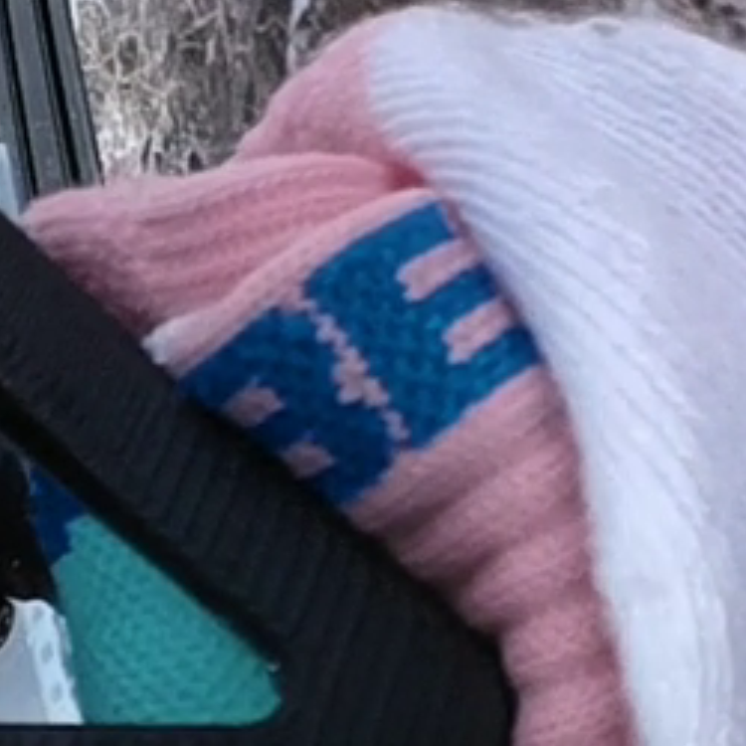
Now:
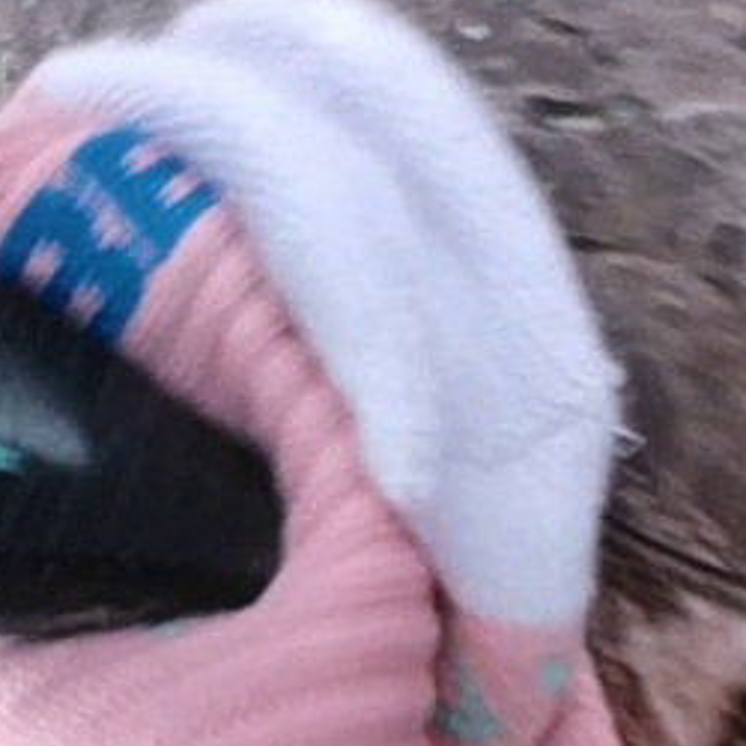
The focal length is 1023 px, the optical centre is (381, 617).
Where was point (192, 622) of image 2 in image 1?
moved
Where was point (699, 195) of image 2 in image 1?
out of view
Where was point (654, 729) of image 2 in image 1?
out of view
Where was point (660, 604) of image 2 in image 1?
out of view
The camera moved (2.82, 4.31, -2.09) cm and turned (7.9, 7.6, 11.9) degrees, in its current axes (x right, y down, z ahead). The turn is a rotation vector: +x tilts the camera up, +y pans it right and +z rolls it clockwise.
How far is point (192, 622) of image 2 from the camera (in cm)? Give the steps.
Match in image 1: it moved, so can't triangulate
Depth ~ 7.2 cm
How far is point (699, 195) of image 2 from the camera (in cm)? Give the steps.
Match in image 1: out of view, so can't triangulate
Depth ~ 6.9 cm
